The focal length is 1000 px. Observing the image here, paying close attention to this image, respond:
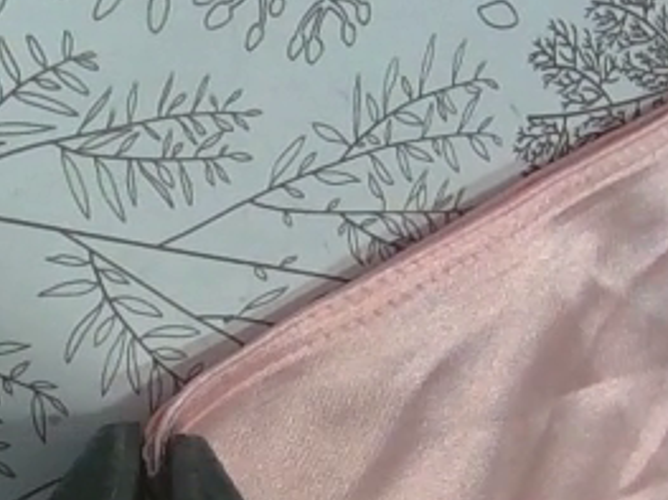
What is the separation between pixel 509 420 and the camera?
0.647 feet

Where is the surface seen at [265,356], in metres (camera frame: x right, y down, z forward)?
(-0.011, 0.017, 0.158)

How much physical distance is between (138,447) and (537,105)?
0.314 feet

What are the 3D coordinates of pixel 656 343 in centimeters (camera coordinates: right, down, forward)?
(6.7, 2.0, 22.2)

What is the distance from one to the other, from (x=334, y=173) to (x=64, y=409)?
56 mm

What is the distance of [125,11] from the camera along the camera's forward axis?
0.440 feet

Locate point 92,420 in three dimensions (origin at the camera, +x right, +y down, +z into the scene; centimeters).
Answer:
(-3.6, 2.5, 14.3)

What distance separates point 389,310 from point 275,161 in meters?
0.035

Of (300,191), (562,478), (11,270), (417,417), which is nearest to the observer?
(11,270)

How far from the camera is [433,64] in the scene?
17.0cm

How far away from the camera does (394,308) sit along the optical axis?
17.3 cm

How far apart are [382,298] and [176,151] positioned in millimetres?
46

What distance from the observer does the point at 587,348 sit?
20.7cm

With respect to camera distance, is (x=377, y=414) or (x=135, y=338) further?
(x=377, y=414)

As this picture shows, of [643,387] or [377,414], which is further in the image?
[643,387]

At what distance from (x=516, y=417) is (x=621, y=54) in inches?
2.77

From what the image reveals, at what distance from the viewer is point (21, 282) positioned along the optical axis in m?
0.132

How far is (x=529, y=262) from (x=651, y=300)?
3.9 centimetres

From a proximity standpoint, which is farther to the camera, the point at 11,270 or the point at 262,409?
the point at 262,409

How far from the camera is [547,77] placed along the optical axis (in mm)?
188

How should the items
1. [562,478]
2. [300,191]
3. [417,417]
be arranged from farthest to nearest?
[562,478] > [417,417] > [300,191]

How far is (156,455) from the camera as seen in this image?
5.76 inches

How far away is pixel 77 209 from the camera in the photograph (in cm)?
13.5
